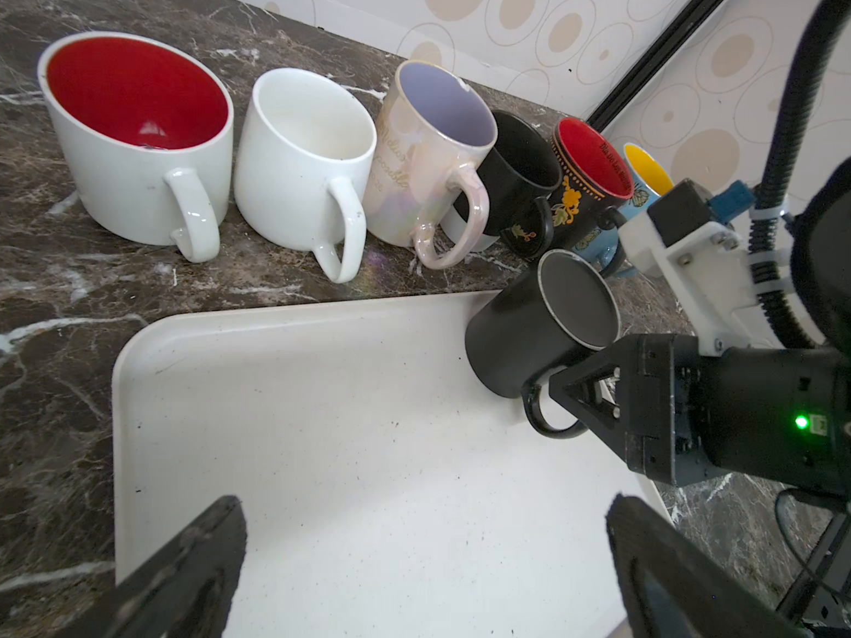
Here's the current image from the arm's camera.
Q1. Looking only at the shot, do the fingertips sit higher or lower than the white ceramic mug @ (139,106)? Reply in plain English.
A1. The fingertips are lower in the shot.

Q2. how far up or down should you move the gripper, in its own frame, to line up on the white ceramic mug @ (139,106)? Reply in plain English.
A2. It's 3.6 in up.

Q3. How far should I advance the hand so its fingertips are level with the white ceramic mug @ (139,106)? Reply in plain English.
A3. Close to 8.1 in.

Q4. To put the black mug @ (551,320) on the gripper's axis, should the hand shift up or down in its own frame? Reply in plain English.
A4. You'd move down.

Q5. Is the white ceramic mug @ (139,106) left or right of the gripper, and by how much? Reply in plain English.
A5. Best guess: 7.1 in left.

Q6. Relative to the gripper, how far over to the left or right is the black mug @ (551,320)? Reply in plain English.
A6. Just about 3.3 in right.

